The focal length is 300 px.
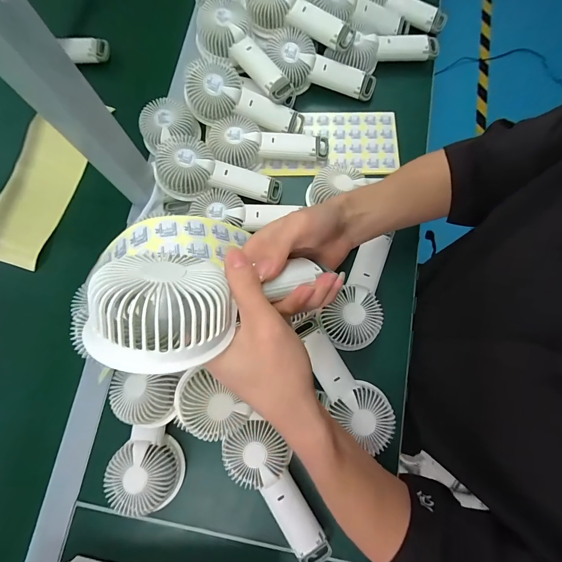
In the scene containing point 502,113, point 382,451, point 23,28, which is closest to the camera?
point 23,28

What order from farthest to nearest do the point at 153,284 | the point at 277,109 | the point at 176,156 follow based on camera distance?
the point at 277,109, the point at 176,156, the point at 153,284

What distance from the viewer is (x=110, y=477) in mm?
360

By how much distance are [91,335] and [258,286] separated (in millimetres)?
99

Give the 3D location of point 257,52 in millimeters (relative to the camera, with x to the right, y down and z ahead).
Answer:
(-36, -341, 455)

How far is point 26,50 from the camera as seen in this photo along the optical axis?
23.0cm

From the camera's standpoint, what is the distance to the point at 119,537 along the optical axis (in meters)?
0.383

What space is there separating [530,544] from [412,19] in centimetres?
69.8

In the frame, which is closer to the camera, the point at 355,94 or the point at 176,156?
the point at 176,156

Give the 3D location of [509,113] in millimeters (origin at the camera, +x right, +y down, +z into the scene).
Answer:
(1005, -738, 1339)

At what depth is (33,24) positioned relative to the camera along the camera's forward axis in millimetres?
232

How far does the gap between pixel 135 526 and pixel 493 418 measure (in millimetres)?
430

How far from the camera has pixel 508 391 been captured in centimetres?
23.5

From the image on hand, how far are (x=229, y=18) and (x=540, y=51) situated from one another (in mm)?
1535

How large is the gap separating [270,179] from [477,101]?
1357mm

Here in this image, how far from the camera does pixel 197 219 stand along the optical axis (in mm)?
295

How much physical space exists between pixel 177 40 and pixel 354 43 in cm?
39.0

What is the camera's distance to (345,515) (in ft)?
0.858

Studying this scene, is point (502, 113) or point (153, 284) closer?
point (153, 284)

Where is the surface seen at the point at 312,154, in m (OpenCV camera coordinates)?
(0.048, -0.192, 0.462)

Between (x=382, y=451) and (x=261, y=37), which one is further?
(x=261, y=37)

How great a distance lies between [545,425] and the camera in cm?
20.5

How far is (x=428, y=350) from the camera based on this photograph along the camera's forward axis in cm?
36.5
